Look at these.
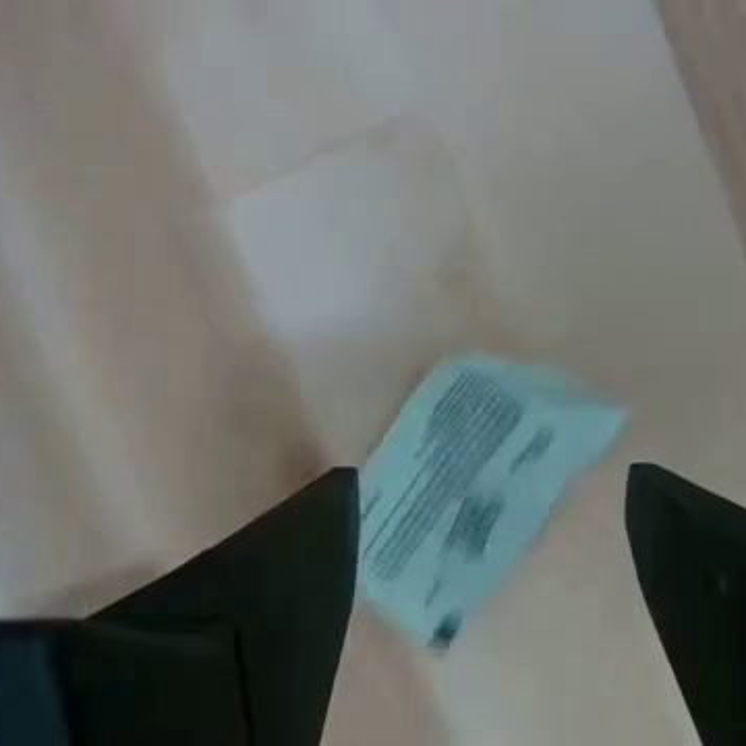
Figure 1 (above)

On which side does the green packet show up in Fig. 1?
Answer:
right
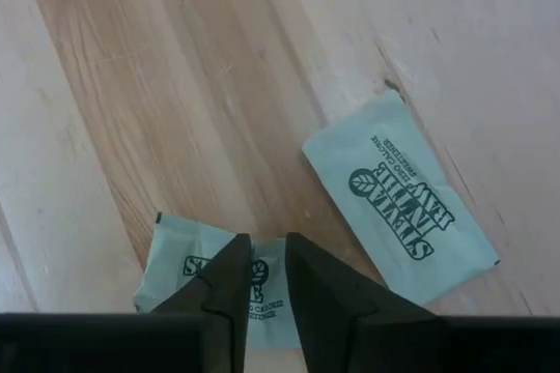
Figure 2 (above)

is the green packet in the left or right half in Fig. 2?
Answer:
right
